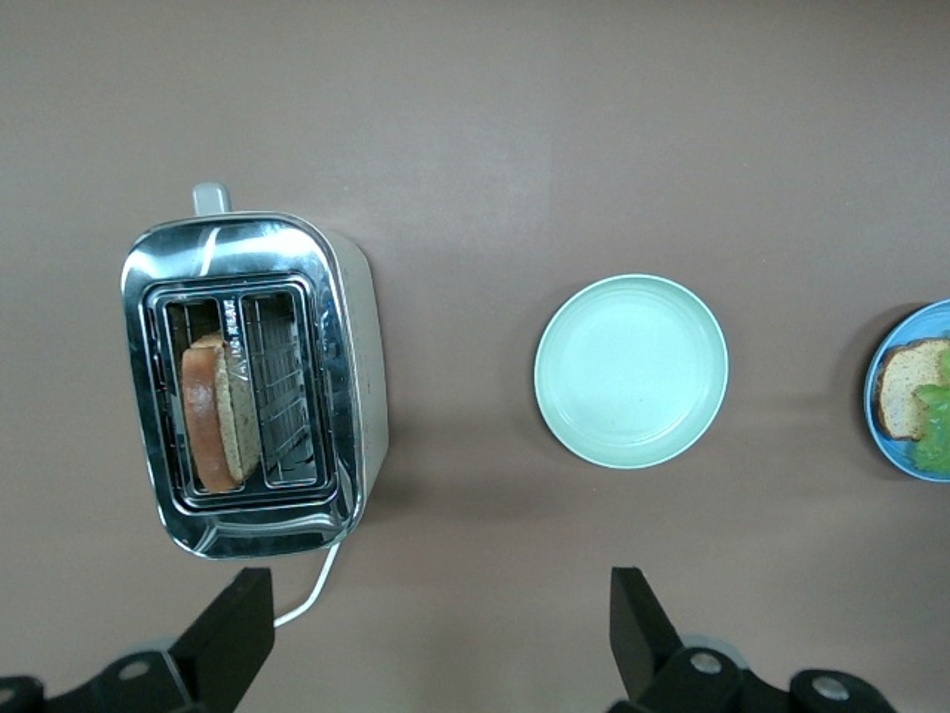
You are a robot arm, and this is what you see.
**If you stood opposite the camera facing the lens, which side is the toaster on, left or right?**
right

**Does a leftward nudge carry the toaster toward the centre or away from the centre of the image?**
away from the centre

